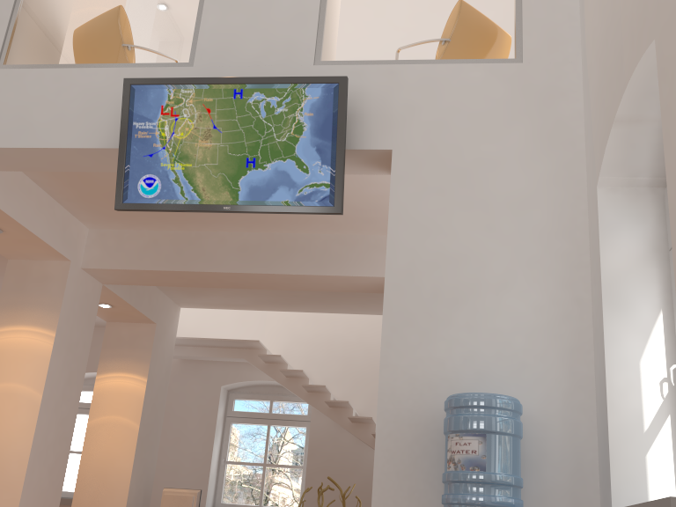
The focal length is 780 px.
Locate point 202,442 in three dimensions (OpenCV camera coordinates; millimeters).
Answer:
(-1835, 2563, 10701)

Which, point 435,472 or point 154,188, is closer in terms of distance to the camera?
point 435,472

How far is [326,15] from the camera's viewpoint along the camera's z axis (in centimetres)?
510

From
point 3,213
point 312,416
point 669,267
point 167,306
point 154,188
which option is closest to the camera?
point 669,267

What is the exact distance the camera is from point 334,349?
10889mm

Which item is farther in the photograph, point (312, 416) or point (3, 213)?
point (312, 416)

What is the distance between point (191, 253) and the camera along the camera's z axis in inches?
288

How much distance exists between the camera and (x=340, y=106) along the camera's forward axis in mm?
4548

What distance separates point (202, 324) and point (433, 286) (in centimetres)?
744

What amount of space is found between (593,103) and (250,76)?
6.97ft

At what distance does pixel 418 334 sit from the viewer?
425 centimetres

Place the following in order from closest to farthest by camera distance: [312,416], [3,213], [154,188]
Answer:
[154,188], [3,213], [312,416]

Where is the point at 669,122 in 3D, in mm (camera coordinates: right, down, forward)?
(1132, -446, 2643)

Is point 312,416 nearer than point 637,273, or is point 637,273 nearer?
point 637,273

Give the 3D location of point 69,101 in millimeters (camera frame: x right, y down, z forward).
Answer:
(-1765, -997, 5117)

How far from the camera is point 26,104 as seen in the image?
5159 millimetres

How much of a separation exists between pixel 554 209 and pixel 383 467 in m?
1.71

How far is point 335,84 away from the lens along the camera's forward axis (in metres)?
4.57

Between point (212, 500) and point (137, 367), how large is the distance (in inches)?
103

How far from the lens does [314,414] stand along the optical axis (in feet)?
34.8

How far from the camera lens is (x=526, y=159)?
4516 millimetres

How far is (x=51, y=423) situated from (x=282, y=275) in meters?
2.43

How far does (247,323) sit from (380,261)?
15.0 ft
